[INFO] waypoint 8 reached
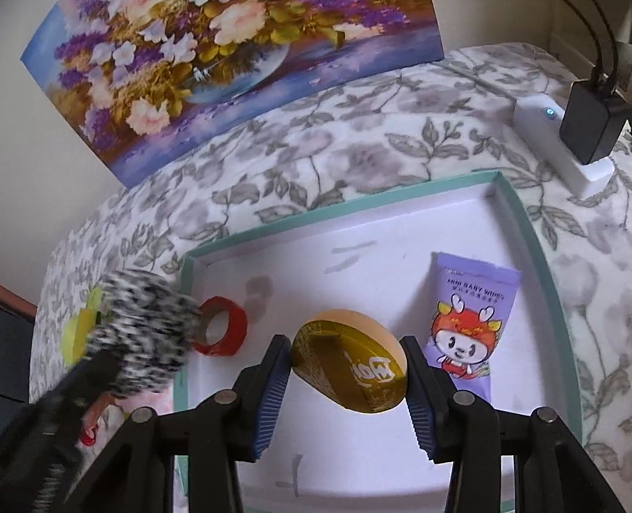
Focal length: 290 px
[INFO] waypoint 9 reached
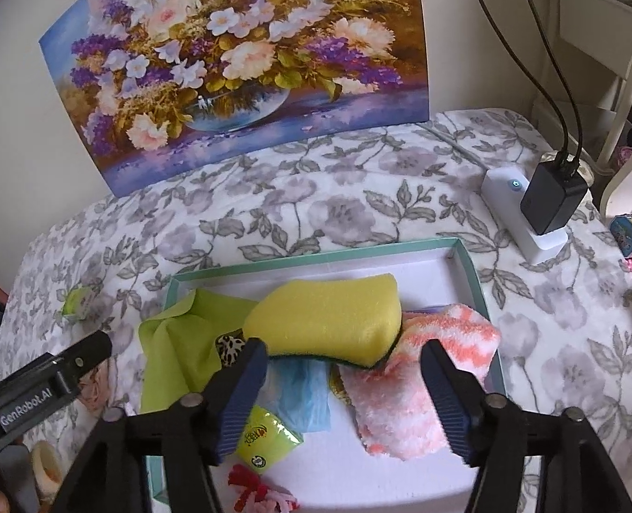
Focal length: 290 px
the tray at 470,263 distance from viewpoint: 222 millimetres
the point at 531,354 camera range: 191 millimetres
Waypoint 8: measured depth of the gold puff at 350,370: 96 millimetres
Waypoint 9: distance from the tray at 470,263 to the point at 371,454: 176 millimetres
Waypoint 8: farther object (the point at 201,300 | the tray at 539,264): The point at 201,300
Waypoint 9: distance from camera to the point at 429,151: 352 millimetres
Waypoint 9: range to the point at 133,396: 251 millimetres
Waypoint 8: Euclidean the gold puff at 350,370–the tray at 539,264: 153 millimetres
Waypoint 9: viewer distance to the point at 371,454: 180 millimetres
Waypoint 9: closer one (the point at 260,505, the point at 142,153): The point at 260,505
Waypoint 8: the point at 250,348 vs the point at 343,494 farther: The point at 250,348
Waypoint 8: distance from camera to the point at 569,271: 158 millimetres
